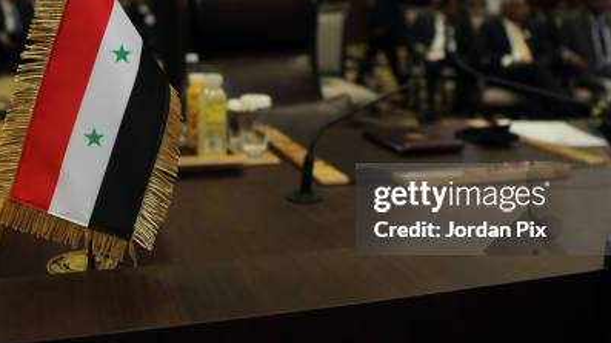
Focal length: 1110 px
The camera's distance to the microphone at pixel <313, 145> comes out to 6.7 feet.
